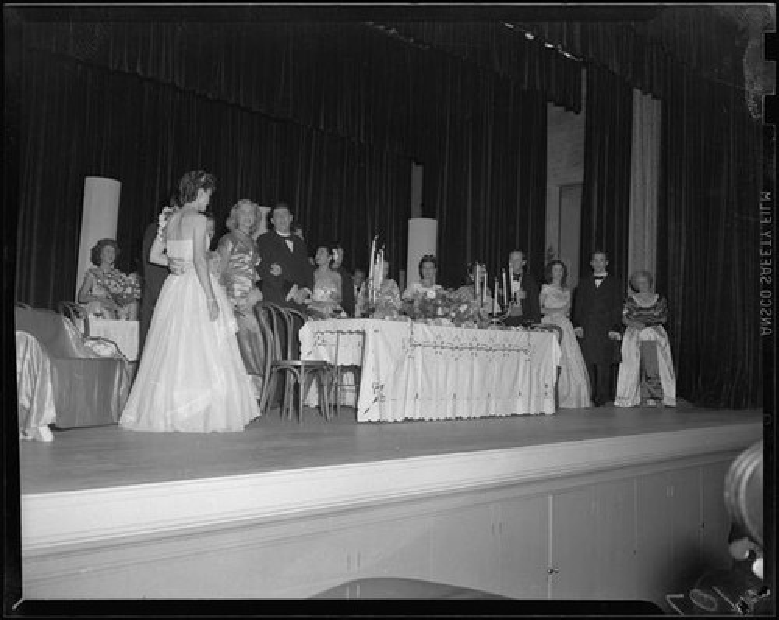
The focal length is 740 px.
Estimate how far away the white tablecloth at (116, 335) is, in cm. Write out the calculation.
Endpoints: (89, 335), (139, 335)
Physical size ≈ 34.5 cm
Apparent size = 139 − 89 = 50 px
Depth = focal length × physical size ÷ apparent size = 740 × 34.5 ÷ 50 = 510.6 cm
